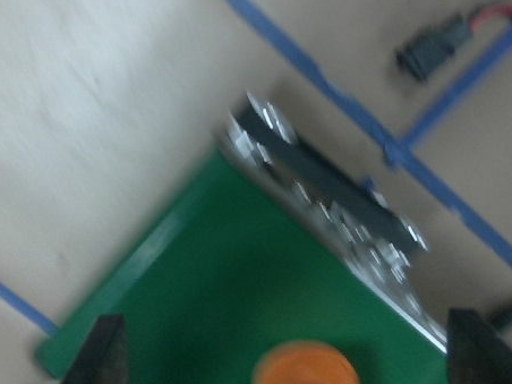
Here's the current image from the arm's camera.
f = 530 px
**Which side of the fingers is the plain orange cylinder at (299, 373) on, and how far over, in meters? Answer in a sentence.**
To line the gripper up with the plain orange cylinder at (299, 373), it needs to move 0.018 meters right.

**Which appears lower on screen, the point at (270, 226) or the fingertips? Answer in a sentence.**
In the image, the fingertips appear lower than the point at (270, 226).

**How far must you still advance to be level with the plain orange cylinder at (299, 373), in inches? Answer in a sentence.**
Ignoring sideways offset, the plain orange cylinder at (299, 373) is ahead of the fingertips along the gripper's pointing direction by 4.3 inches.

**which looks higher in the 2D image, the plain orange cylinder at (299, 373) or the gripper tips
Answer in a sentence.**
In the 2D image, the gripper tips appear higher than the plain orange cylinder at (299, 373).

